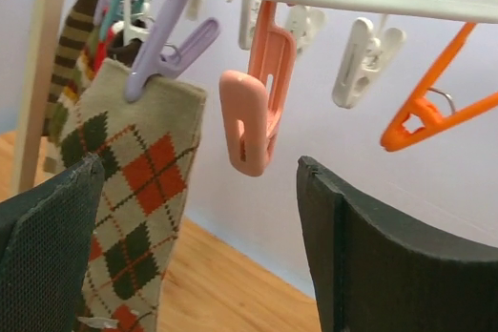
Operator: Which way should the argyle sock seen at column 143, row 154 slide to reach the farther side edge of the photo, right or left?
Options: right | left
Robot: right
Operator: Is the argyle sock seen at column 143, row 154 the wrong answer to 'which is more to the left in this image, the argyle sock seen at column 143, row 154 or the orange clip seen at column 249, row 106?'
Options: yes | no
Robot: no
Operator: Would a student be correct in claiming the camera is closer to the orange clip seen at column 249, row 106 than to the argyle sock seen at column 143, row 154?
Options: no | yes
Robot: yes
